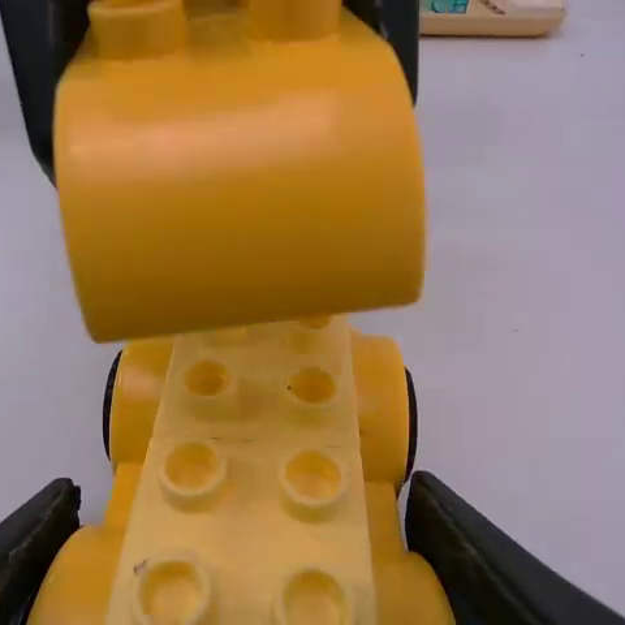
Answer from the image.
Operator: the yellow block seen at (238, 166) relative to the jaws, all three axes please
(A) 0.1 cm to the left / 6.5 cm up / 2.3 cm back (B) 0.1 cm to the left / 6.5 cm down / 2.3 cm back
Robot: A
